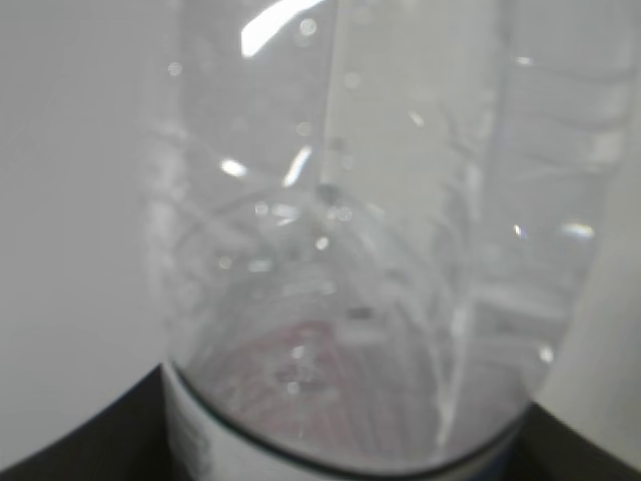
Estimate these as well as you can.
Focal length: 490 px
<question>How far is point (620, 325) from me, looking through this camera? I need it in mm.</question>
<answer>Somewhere near 240 mm.</answer>
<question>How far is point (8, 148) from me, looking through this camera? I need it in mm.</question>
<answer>Somewhere near 320 mm.</answer>
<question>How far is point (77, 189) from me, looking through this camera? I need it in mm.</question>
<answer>Somewhere near 327 mm.</answer>
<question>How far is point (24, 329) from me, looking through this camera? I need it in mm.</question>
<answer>Somewhere near 308 mm.</answer>
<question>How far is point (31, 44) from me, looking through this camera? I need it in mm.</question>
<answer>Somewhere near 332 mm.</answer>
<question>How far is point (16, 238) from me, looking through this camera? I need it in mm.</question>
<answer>Somewhere near 314 mm.</answer>
